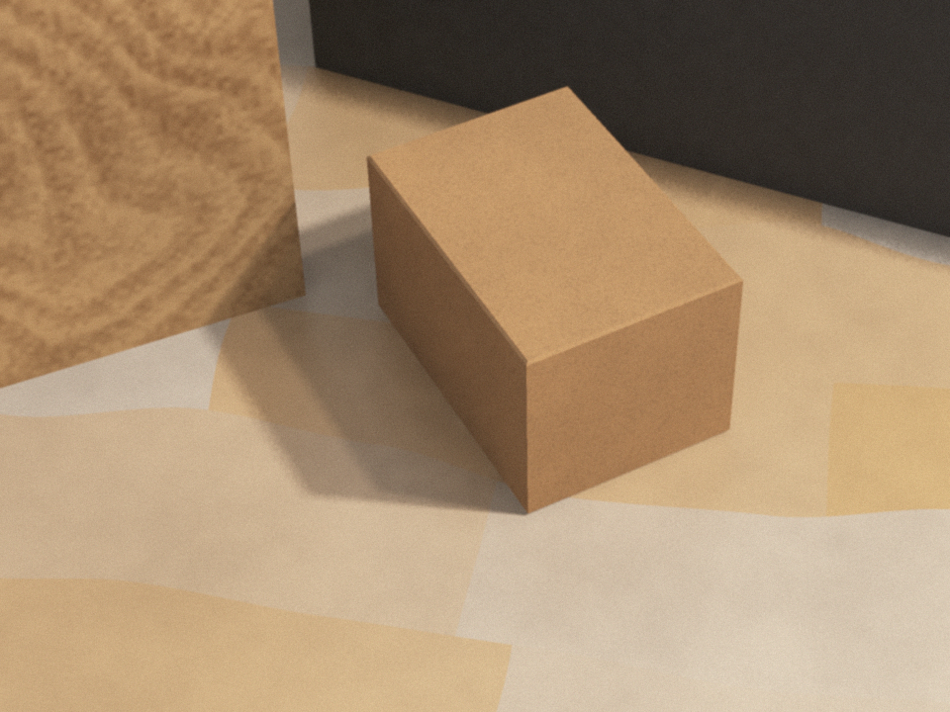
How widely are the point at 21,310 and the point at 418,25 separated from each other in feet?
0.545

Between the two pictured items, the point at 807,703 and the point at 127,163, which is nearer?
the point at 807,703

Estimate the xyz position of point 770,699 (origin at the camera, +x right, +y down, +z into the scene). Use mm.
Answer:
(73, 85, 518)

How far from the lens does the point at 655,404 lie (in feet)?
1.828

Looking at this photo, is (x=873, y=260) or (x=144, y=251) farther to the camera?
(x=873, y=260)

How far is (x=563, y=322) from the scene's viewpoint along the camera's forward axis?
53.0cm

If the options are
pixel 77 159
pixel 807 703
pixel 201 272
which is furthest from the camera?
pixel 201 272

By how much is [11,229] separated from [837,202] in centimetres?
25.0

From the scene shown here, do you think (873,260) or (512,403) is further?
(873,260)

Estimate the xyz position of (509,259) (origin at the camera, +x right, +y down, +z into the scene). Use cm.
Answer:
(0.9, -2.5, 54.7)

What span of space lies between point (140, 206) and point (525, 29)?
0.145 metres

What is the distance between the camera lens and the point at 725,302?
1.782 ft

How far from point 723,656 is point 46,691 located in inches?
6.70

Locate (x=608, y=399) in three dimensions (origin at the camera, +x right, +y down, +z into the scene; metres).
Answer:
(0.035, 0.011, 0.546)

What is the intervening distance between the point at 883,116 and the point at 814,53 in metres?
0.028

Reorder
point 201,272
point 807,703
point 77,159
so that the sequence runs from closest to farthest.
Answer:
point 807,703
point 77,159
point 201,272

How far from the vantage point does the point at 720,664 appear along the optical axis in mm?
526

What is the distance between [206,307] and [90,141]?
74mm

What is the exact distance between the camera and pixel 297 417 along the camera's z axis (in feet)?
1.933

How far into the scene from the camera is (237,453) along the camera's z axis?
0.580 meters

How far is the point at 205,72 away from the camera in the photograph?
55.5 centimetres

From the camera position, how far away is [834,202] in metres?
0.645

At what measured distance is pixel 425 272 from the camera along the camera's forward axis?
0.568m
